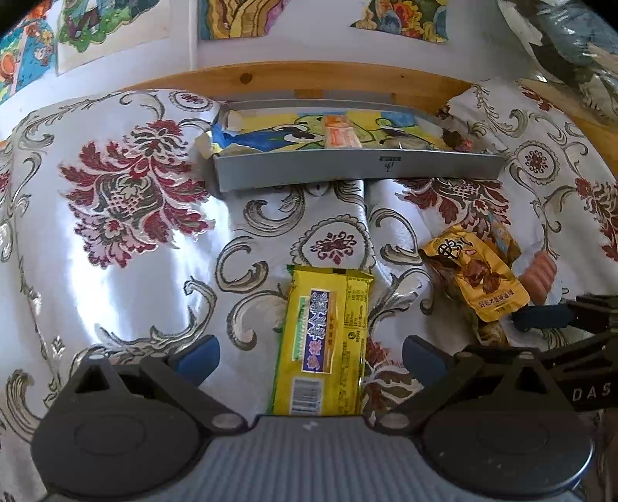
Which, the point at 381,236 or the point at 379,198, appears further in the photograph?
the point at 379,198

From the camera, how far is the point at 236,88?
15.44 inches

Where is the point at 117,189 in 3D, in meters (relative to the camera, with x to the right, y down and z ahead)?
(-0.175, -0.071, 0.208)

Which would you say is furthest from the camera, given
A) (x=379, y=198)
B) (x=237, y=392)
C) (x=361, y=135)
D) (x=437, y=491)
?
(x=361, y=135)

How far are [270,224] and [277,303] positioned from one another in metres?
0.098

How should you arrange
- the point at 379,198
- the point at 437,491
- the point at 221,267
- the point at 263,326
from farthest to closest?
1. the point at 379,198
2. the point at 221,267
3. the point at 263,326
4. the point at 437,491

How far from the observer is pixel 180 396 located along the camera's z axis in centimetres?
6.7

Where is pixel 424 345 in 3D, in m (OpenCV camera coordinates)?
(0.050, 0.034, 0.116)

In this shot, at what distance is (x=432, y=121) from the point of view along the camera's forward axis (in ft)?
1.393

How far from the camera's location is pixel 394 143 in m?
0.308

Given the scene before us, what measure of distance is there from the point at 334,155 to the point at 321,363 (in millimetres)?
184

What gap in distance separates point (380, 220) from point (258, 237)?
11.1 cm

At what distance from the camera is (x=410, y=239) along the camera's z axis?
234mm

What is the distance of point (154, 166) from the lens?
9.18 inches

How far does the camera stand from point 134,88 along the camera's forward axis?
0.336m

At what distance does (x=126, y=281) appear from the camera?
170mm

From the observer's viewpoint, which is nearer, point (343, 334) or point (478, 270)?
point (343, 334)

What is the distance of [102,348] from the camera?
0.374 feet

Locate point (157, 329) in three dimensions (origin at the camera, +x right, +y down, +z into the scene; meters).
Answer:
(-0.097, 0.039, 0.160)

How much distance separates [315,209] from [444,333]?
0.159 metres

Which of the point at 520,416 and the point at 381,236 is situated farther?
the point at 381,236

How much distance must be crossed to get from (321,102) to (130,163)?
0.339 meters

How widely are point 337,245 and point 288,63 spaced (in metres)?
0.371
